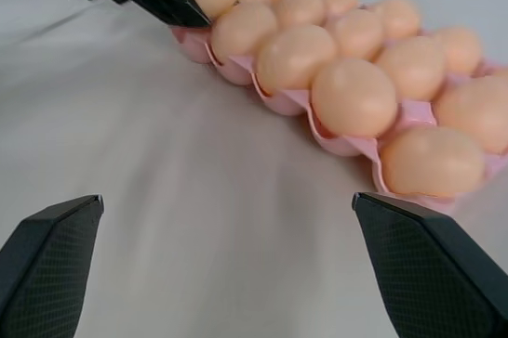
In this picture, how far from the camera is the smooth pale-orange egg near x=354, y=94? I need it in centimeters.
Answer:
17.8 centimeters
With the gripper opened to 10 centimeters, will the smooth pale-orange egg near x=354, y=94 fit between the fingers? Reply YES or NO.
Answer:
YES
